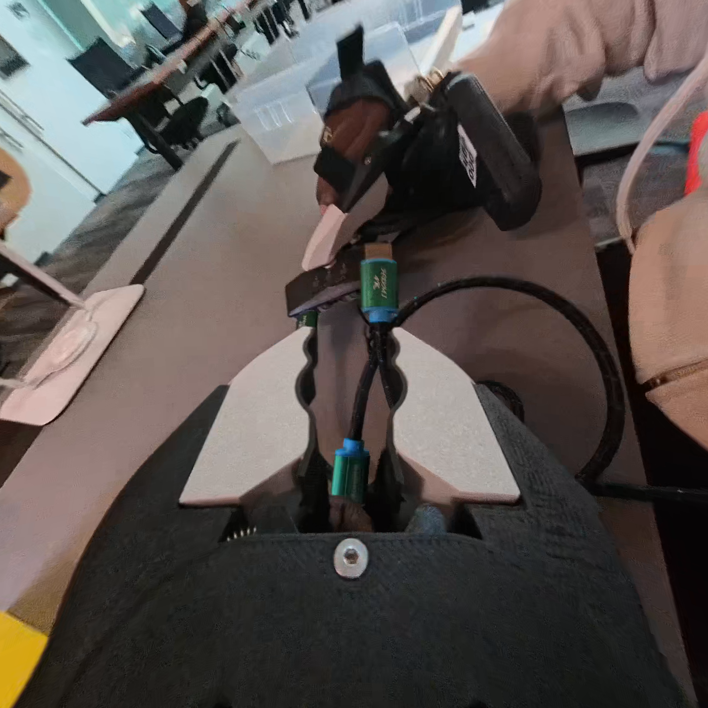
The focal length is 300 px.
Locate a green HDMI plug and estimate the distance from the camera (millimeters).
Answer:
(377, 287), 152 millimeters

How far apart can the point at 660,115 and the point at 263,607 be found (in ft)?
0.957

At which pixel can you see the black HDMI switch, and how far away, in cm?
(322, 281), 24.4 cm

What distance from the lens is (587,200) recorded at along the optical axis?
1.136 metres

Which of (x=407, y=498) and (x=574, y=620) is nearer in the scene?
(x=574, y=620)

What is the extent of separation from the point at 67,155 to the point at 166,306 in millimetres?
5276

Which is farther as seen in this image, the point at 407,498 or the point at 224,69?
the point at 224,69

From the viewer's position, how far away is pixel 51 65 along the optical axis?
359.4cm

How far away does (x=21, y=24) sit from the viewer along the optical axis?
337.8cm

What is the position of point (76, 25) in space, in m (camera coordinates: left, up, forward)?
(3.429, 4.057, 3.670)

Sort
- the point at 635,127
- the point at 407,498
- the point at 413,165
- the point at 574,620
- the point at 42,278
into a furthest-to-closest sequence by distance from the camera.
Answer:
the point at 42,278 → the point at 635,127 → the point at 413,165 → the point at 407,498 → the point at 574,620

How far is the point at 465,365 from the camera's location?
20.3 cm

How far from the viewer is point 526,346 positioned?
0.636 feet

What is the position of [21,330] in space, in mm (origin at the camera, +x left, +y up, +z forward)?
(2964, 212, 2648)

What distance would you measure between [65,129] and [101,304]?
528.9cm

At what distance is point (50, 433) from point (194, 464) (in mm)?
435

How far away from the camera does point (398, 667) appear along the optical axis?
39mm

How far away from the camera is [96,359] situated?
0.396 meters

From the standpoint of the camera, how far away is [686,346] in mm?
157

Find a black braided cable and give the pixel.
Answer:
(597, 344)
